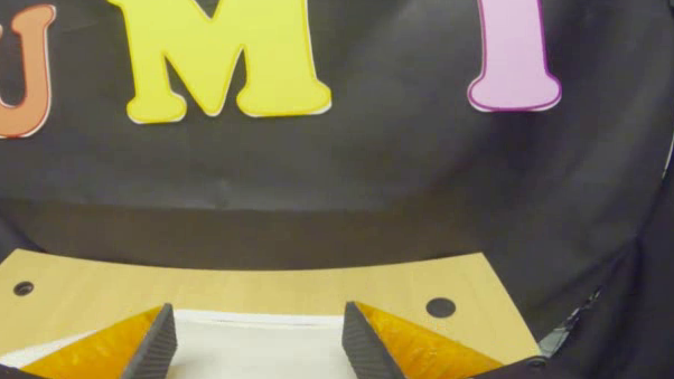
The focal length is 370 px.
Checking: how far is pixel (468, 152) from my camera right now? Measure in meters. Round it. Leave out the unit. 0.57
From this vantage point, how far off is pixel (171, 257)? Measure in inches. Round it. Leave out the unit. 27
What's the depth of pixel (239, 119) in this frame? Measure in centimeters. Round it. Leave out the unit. 55
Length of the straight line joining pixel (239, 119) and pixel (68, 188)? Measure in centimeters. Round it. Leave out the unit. 41
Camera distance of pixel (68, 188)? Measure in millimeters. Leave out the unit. 585
